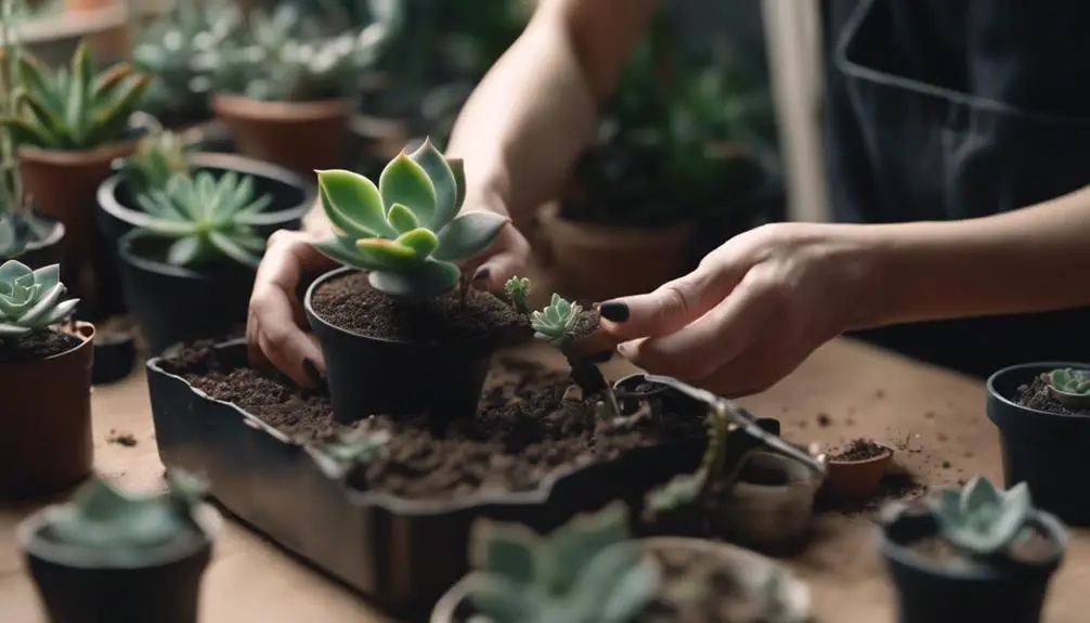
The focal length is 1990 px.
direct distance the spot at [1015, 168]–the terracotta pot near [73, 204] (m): 0.63
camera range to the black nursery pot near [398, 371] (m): 1.00
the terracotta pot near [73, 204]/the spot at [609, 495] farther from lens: terracotta pot near [73, 204]
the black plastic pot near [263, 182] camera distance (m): 1.42
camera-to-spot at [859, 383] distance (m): 1.25
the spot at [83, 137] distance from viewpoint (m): 1.39
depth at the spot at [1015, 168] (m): 1.27
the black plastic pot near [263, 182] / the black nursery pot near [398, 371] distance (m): 0.46
